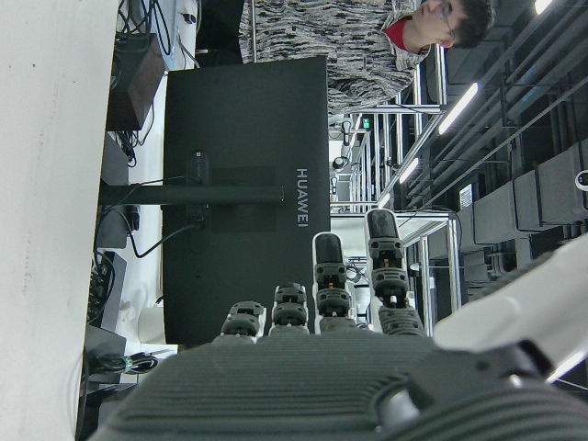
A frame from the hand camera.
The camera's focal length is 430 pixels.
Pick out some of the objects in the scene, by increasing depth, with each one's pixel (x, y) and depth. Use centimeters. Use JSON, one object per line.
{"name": "black cable", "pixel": [84, 379], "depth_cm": 55.4}
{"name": "black cable", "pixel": [138, 363], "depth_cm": 72.2}
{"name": "black electronic device", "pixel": [139, 68], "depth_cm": 76.4}
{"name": "black Huawei monitor", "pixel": [265, 125], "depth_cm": 79.1}
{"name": "black cable", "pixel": [128, 142], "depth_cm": 84.9}

